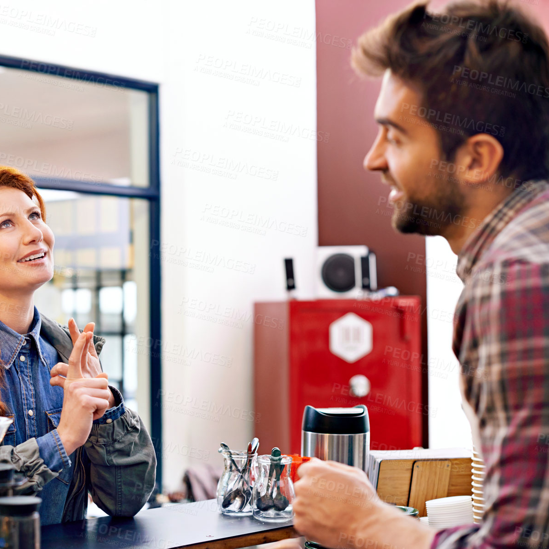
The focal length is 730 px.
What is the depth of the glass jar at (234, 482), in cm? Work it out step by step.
Opposite edges: (239, 450), (232, 515)
Physical size across the view ~ 15.1 cm
Size in pixels = sqrt((239 - 232)**2 + (515 - 450)**2) = 65 px
Depth = focal length * physical size / size in pixels = 730 * 15.1 / 65 = 169.6 cm
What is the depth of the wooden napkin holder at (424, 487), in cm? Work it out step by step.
Opposite edges: (376, 488), (471, 487)
Physical size across the view ~ 24.7 cm
Size in pixels = sqrt((471 - 376)**2 + (488 - 487)**2) = 95 px
Depth = focal length * physical size / size in pixels = 730 * 24.7 / 95 = 189.8 cm
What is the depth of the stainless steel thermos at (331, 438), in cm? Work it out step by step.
Opposite edges: (301, 439), (369, 439)
Physical size across the view ~ 16.1 cm
Size in pixels = 369 - 301 = 68 px
Depth = focal length * physical size / size in pixels = 730 * 16.1 / 68 = 172.8 cm
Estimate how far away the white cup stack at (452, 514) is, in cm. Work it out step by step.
Opposite edges: (426, 515), (472, 508)
Physical size across the view ~ 10.8 cm
Size in pixels = sqrt((472 - 426)**2 + (515 - 508)**2) = 47 px
Depth = focal length * physical size / size in pixels = 730 * 10.8 / 47 = 167.7 cm
